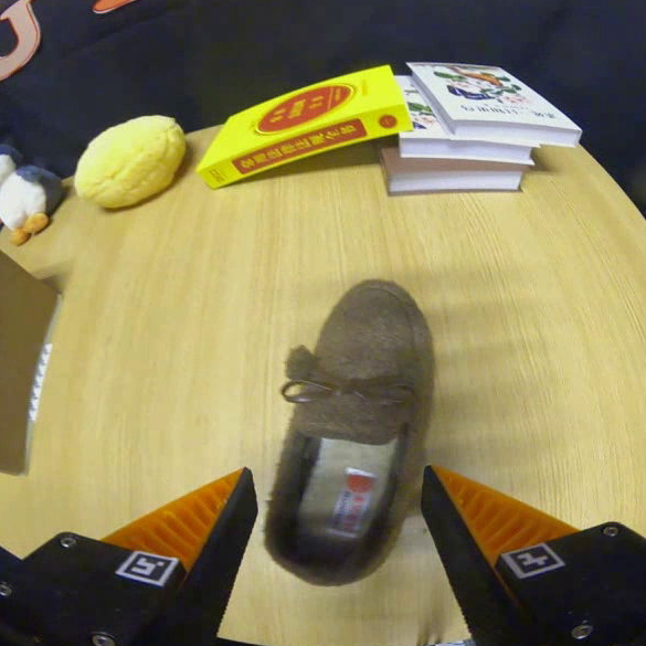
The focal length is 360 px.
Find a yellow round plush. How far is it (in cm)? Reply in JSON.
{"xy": [130, 162], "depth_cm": 35.7}
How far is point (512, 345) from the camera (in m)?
0.270
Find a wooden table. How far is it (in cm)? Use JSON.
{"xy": [558, 338], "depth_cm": 26.5}
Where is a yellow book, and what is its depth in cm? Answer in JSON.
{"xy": [304, 125], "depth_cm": 33.6}
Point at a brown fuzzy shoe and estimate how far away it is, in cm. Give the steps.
Pixel: (353, 415)
Edge pixels: (289, 425), (424, 441)
Span in the image = sqrt((424 - 289)**2 + (441 - 425)**2) = 136 px
Real span ~ 7.6 cm
Depth = focal length * real span / span in the image = 360 * 7.6 / 136 = 20.1 cm
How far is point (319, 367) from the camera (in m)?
0.211
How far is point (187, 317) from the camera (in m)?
0.330
